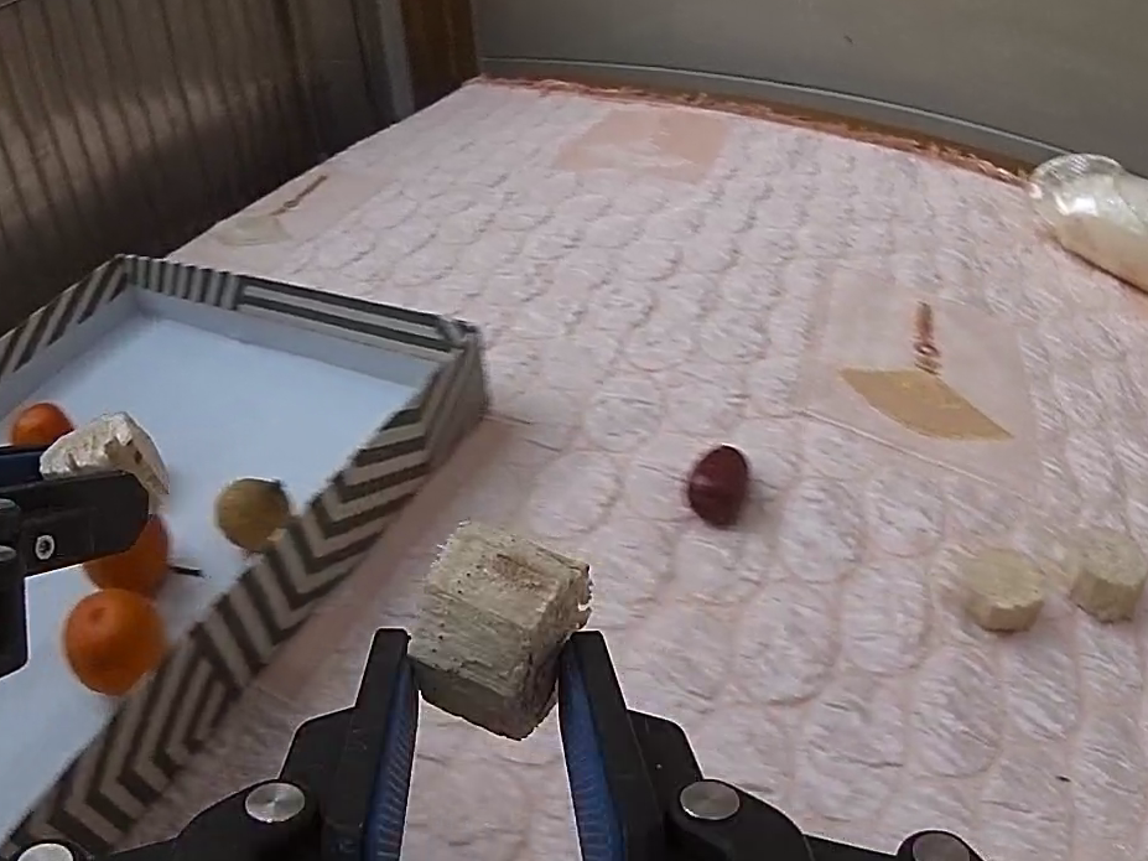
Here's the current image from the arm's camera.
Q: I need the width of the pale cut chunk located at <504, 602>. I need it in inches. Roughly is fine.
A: Roughly 1 inch.
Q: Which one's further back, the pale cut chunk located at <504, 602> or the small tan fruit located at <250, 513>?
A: The small tan fruit.
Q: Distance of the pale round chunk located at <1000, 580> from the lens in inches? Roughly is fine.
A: Roughly 7 inches.
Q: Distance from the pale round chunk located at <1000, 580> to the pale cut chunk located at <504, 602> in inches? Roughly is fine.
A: Roughly 7 inches.
